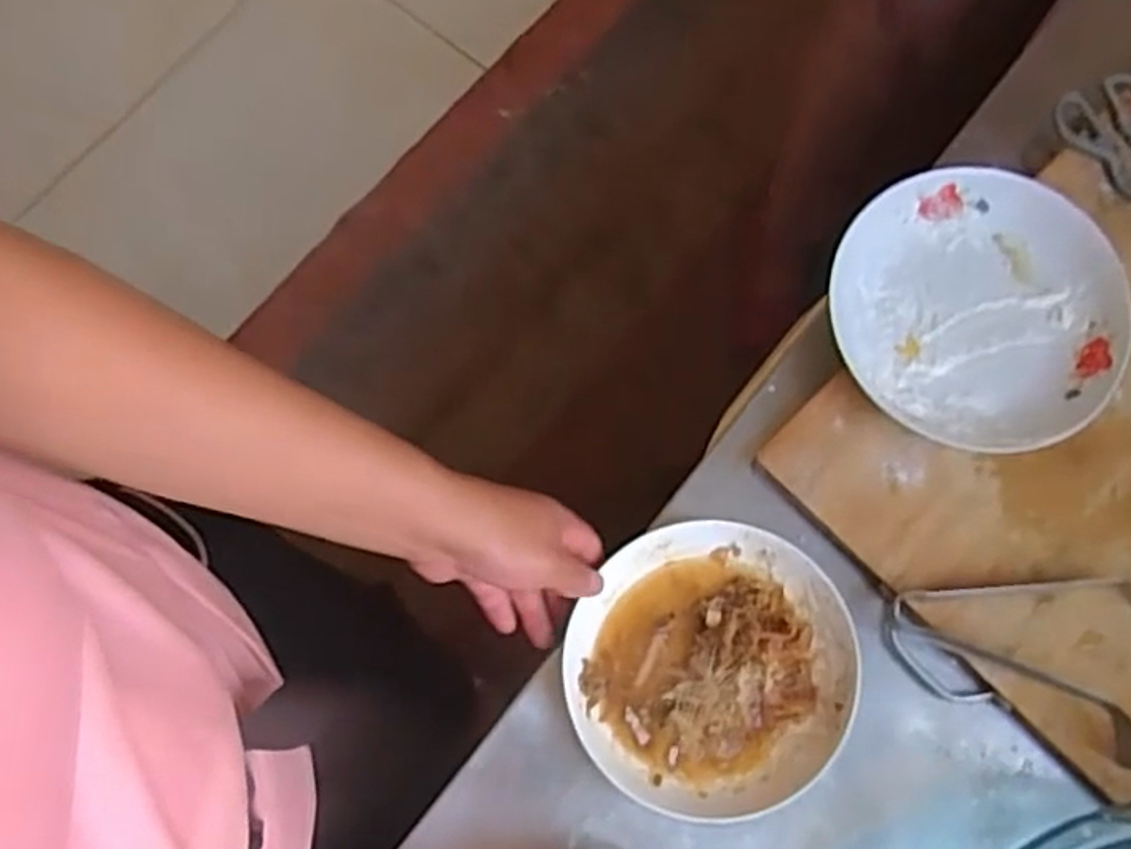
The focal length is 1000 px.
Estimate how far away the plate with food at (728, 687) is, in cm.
59.7
